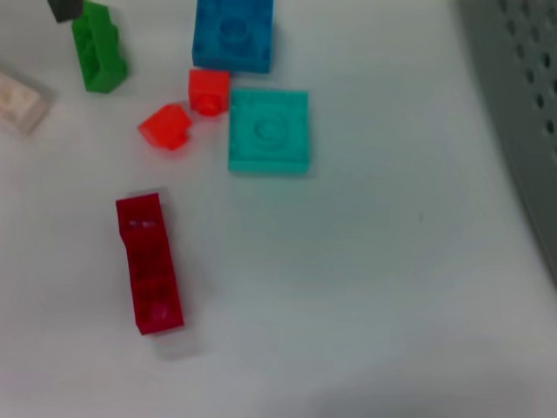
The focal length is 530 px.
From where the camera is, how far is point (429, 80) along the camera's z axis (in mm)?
234

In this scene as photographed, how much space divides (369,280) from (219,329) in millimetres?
61

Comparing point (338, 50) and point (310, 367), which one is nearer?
point (310, 367)

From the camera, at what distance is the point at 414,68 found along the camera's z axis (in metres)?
0.235

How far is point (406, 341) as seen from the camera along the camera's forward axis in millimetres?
201

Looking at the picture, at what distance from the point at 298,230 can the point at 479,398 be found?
92 mm

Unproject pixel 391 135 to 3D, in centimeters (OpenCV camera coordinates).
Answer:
(4.6, -3.3, 22.5)

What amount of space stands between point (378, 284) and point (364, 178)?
0.145ft

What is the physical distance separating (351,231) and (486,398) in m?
0.079

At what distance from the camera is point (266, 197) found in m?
0.211

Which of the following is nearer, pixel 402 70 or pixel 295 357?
pixel 295 357

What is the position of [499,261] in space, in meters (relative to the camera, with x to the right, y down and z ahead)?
(0.087, 0.020, 0.214)

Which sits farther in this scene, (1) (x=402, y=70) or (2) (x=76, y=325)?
(1) (x=402, y=70)

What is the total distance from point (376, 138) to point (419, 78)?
0.117 feet

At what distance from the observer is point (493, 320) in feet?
0.679

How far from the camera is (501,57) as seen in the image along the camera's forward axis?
0.210 metres

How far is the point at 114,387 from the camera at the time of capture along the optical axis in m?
0.185

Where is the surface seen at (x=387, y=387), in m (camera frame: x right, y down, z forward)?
(0.038, 0.065, 0.195)

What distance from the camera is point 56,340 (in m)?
0.188

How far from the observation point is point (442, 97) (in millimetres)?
232

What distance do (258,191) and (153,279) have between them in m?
0.054
